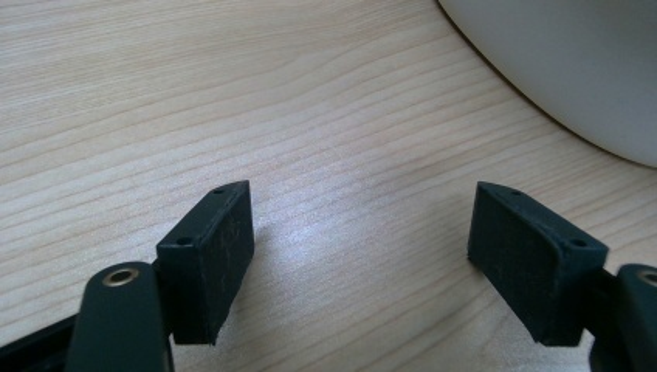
the white lined bin at pixel column 575, row 70 z-depth (mm) = 112
sensor-to-pixel column 240, row 299 distance (mm) = 98
camera-to-pixel column 456, row 180 distance (mm) = 118
camera range to pixel column 422, row 61 (mm) = 148
